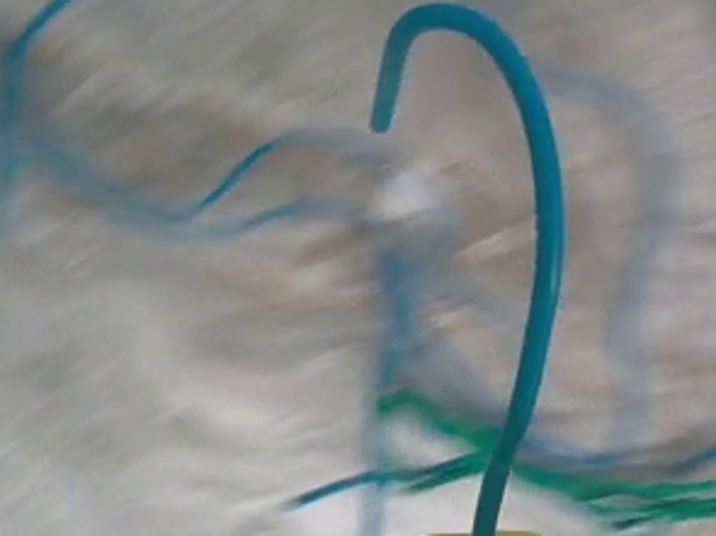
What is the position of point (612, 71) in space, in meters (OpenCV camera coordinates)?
(0.082, -0.064, 0.299)

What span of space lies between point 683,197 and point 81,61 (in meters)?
0.19

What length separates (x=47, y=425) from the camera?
0.767 feet

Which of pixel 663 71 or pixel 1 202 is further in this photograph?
pixel 663 71

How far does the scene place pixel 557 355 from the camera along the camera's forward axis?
0.945 ft

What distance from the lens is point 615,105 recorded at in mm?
300

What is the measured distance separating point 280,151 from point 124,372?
69mm

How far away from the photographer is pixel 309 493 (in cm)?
25.8

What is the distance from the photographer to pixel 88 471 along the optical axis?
23.7 cm

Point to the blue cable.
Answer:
(542, 255)

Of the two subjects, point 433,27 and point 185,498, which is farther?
point 433,27

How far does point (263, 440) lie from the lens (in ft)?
0.83

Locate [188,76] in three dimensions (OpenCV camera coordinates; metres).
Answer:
(-0.043, -0.049, 0.248)

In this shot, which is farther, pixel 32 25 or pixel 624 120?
pixel 624 120

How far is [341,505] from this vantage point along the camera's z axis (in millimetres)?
261

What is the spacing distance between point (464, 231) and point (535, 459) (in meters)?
0.07

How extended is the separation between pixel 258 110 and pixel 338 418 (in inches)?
3.35

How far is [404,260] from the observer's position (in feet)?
0.89
